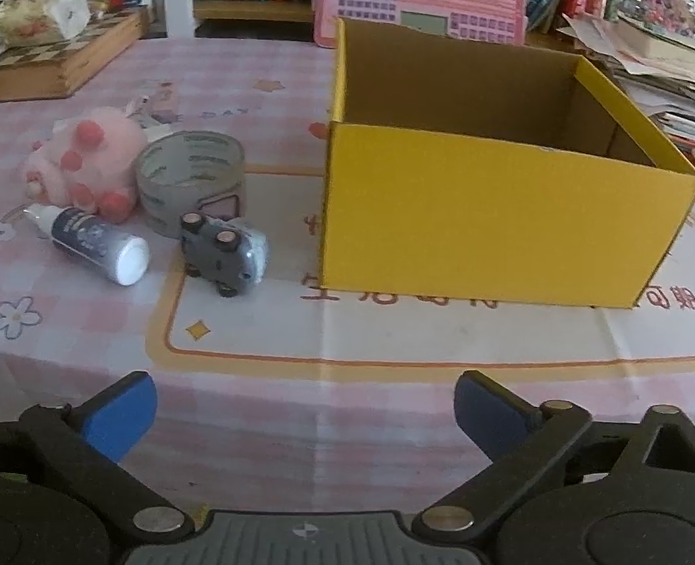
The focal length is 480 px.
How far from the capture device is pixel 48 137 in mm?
427

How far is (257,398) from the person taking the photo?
25.5 centimetres

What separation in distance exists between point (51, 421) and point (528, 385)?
0.260 m

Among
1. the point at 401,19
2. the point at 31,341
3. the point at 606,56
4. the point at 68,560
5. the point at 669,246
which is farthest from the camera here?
the point at 401,19

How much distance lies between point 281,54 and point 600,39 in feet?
1.534

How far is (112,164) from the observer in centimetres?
31.6

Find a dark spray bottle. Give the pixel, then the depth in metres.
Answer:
[92, 240], 0.282 metres

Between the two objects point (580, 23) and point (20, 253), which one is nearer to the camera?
point (20, 253)

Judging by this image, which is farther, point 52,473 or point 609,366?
point 609,366

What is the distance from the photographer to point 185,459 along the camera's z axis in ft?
0.938

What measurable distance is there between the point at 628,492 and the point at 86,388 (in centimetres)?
27.9

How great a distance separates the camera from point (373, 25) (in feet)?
1.257

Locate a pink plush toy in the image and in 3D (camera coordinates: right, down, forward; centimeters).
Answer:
[85, 161], at (-18.6, -8.6, 30.8)

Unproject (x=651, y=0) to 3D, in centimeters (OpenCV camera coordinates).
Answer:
(54.9, -47.7, 63.5)

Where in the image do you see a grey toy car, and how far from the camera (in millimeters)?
[224, 253], 281 millimeters

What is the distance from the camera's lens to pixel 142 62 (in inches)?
22.87

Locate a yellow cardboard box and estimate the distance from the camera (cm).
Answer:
[490, 216], 27.1 cm

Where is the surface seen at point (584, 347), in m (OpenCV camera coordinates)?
(0.159, 0.044, 0.299)

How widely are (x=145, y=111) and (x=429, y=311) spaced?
0.374 m

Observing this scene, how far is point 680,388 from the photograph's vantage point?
280 millimetres

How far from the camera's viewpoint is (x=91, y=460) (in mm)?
66
